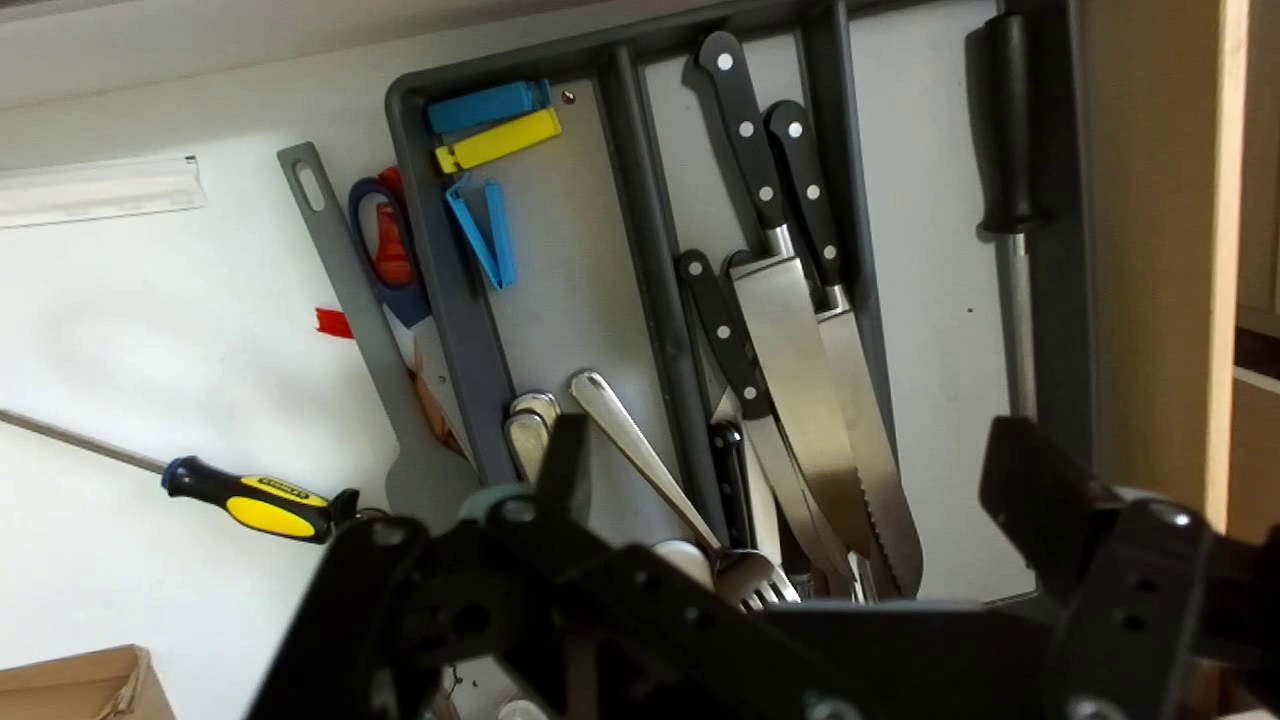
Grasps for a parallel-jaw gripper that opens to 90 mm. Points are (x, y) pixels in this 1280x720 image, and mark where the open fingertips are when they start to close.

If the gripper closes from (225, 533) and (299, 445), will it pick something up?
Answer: Yes

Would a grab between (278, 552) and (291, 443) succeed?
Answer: Yes

